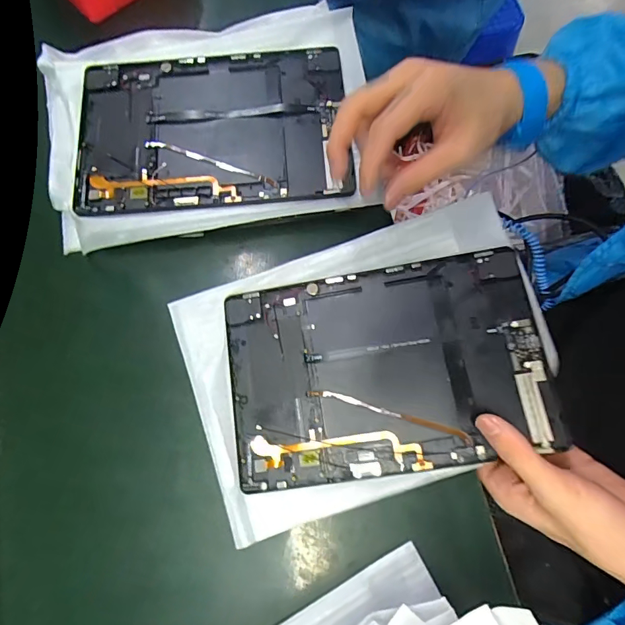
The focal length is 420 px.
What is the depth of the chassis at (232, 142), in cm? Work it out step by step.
Opposite edges: (74, 193), (354, 172)
True span ≈ 25.7 cm
Span in pixels = √((354 - 74)² + (193 - 172)²) = 281 px
Distance = focal length · true span / span in pixels = 420 · 25.7 / 281 = 38.4 cm
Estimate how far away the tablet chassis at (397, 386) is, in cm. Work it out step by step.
Opposite edges: (231, 399), (544, 346)
True span ≈ 24.4 cm
Span in pixels = √((544 - 231)² + (399 - 346)²) = 317 px
Distance = focal length · true span / span in pixels = 420 · 24.4 / 317 = 32.3 cm
